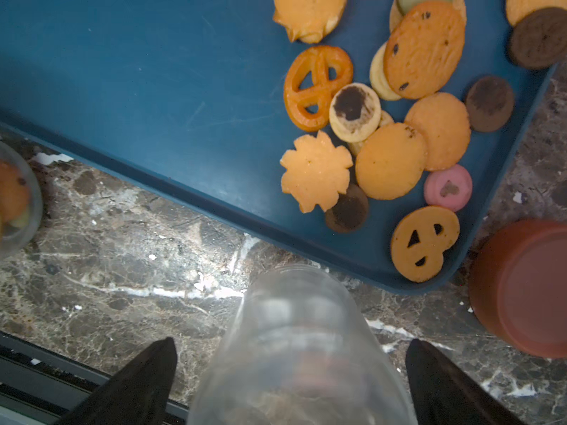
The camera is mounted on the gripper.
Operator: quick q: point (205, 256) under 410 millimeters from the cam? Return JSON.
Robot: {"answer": true}
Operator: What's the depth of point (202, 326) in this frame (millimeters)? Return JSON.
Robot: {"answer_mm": 178}
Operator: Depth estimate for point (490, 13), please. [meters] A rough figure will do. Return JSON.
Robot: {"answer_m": 0.15}
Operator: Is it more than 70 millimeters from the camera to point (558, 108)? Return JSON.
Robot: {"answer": true}
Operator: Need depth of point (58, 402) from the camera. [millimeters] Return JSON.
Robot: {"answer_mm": 189}
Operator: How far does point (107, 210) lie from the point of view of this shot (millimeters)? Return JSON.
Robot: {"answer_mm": 174}
